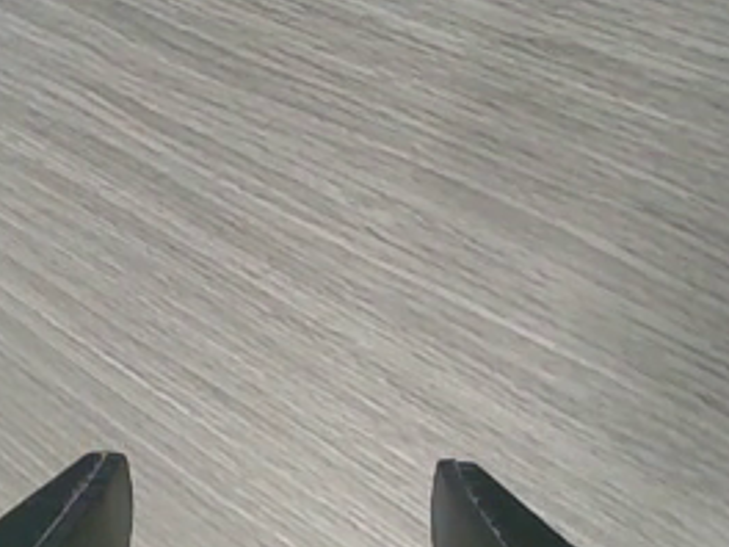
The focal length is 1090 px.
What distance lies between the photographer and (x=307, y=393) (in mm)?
291

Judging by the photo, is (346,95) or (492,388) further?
(346,95)

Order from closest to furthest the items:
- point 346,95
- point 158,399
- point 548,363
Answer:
point 548,363 < point 346,95 < point 158,399

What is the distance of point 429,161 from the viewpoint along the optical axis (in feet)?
0.890

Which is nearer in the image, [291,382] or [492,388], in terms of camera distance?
[492,388]

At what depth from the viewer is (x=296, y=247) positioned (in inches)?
11.54

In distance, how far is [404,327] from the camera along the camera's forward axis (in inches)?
10.82

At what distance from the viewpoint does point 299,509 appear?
0.958ft

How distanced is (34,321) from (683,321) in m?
0.210

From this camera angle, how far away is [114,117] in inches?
13.00

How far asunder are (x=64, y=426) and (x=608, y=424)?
0.592ft

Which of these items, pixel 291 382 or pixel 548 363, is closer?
pixel 548 363

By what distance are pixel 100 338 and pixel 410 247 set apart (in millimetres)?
114

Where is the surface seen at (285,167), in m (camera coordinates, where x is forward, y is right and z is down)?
(0.295, -0.022, -0.028)

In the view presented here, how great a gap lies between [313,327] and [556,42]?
0.095 m

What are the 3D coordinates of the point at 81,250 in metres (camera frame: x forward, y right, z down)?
(0.338, -0.090, -0.007)

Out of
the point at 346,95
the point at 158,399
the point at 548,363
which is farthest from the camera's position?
the point at 158,399

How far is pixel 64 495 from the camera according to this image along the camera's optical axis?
0.122m

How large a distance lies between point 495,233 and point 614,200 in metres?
0.030

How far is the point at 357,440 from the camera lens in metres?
0.282

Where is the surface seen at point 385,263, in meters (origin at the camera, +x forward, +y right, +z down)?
(0.278, 0.005, -0.002)

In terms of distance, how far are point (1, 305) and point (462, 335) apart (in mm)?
174

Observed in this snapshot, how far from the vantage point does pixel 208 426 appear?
0.309 meters
